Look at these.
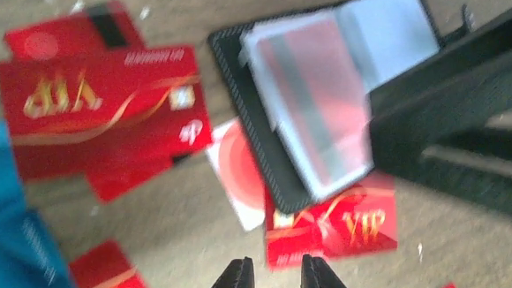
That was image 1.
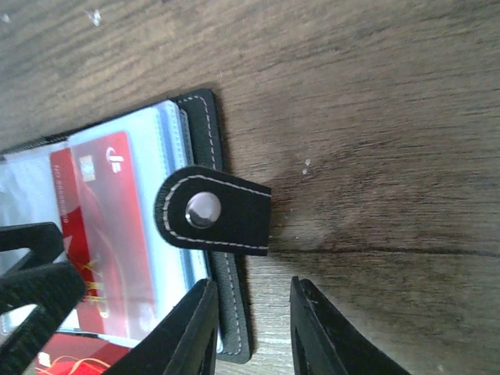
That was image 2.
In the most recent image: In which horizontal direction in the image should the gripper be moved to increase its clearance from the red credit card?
right
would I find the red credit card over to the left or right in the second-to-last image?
left
